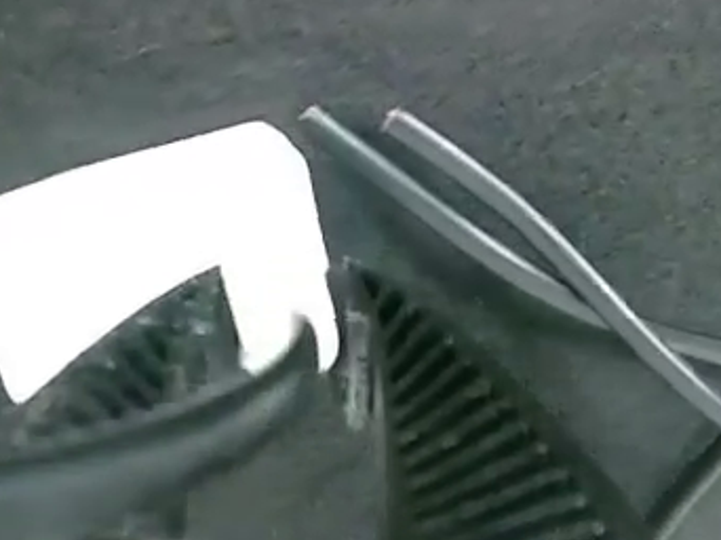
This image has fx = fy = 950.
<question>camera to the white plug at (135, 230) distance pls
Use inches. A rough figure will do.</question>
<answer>About 5 inches</answer>
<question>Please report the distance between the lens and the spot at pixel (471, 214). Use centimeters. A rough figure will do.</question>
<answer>About 14 centimeters</answer>
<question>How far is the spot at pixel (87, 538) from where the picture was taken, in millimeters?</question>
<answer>About 89 millimeters</answer>
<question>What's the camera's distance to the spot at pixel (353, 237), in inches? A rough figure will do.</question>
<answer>About 6 inches</answer>
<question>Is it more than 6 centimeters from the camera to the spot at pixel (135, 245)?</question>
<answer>Yes</answer>
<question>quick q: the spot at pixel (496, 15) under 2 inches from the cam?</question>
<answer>No</answer>
